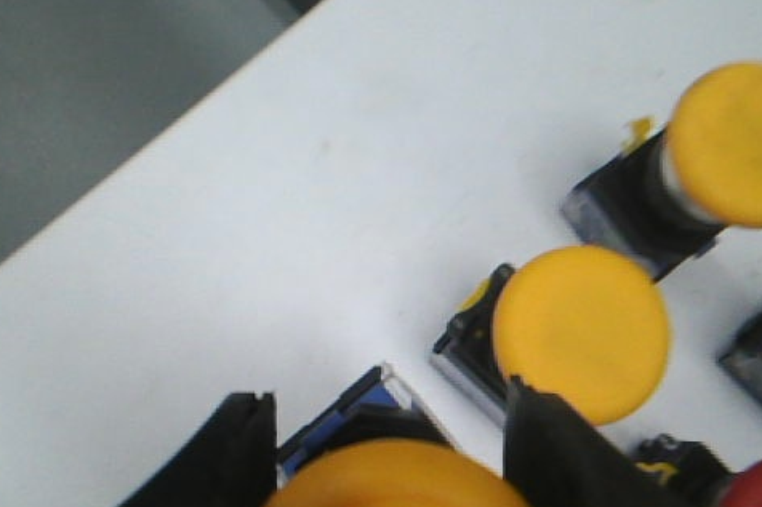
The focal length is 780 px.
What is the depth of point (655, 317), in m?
0.17
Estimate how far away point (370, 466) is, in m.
0.10
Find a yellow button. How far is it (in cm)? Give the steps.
Pixel: (580, 317)
Edges: (505, 286), (664, 368)
Size in pixels = √((664 − 505)² + (368 − 286)²) = 179 px
Real size ≈ 3.7 cm
Distance from the camera = focal length × real size ÷ size in pixels = 780 × 3.7 ÷ 179 = 16.1 cm
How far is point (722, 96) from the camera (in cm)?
17.6
